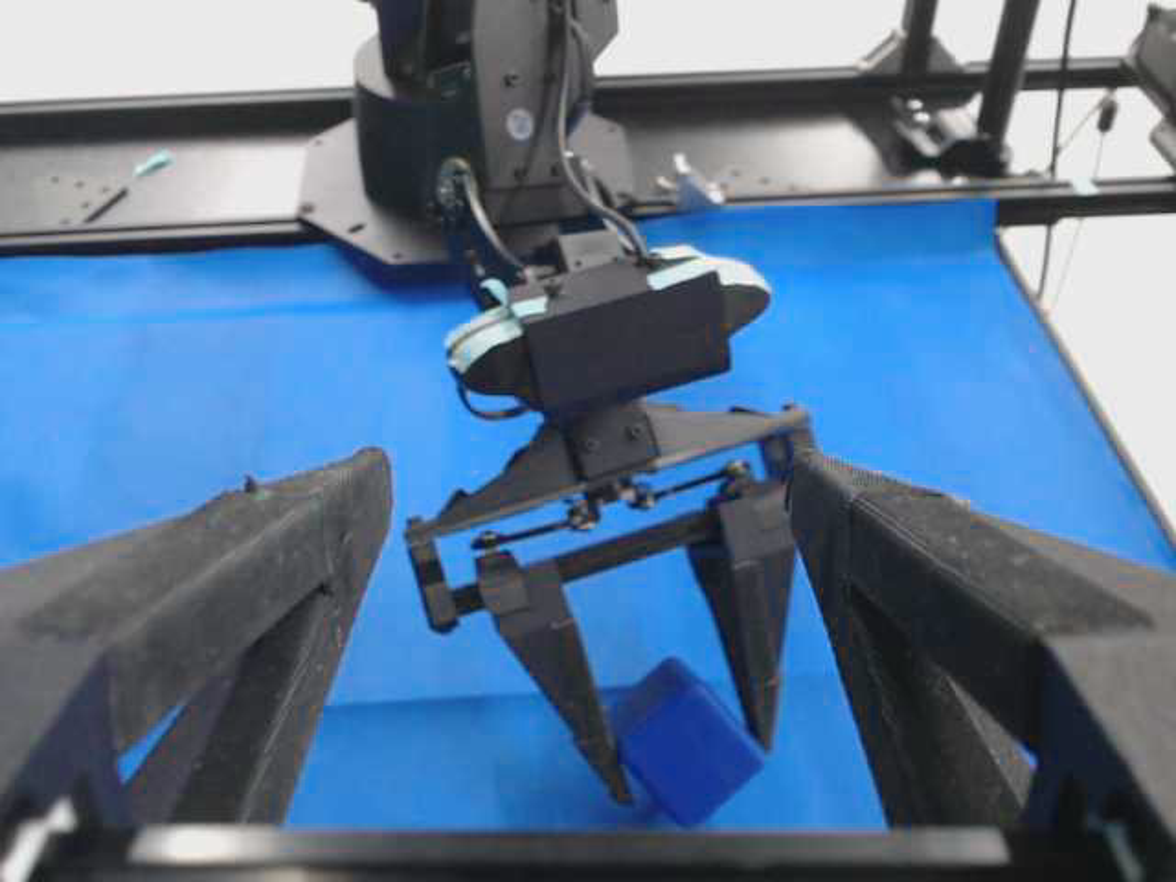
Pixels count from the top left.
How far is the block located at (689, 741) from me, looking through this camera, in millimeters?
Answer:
Approx. 406 mm
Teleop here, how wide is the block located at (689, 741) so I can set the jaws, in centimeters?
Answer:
Approx. 5.0 cm
